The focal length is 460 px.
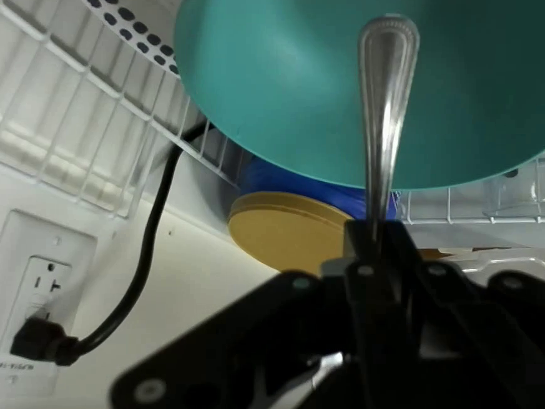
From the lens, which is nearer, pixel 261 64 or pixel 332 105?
pixel 261 64

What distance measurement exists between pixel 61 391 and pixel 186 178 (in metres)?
0.212

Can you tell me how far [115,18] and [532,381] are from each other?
0.896 ft

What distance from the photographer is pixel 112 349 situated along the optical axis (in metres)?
0.397

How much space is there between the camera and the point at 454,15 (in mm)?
215

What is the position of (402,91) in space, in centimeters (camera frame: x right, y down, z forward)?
(4.3, -3.8, 15.2)

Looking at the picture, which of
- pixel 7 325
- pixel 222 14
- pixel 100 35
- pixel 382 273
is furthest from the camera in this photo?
pixel 100 35

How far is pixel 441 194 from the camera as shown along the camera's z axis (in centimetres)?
54.7

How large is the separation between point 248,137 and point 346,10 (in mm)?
83

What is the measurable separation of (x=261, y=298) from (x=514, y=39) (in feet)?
0.529

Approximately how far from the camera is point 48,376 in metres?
0.345

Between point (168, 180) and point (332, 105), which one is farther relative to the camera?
point (168, 180)

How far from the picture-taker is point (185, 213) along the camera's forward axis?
1.521ft

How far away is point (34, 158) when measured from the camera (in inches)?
12.88

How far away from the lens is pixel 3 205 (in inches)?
12.26

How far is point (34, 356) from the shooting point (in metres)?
0.311

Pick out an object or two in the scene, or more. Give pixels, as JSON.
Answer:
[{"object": "plugged-in cord", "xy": [151, 242]}]

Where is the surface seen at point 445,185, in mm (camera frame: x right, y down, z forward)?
(97, -11, 255)
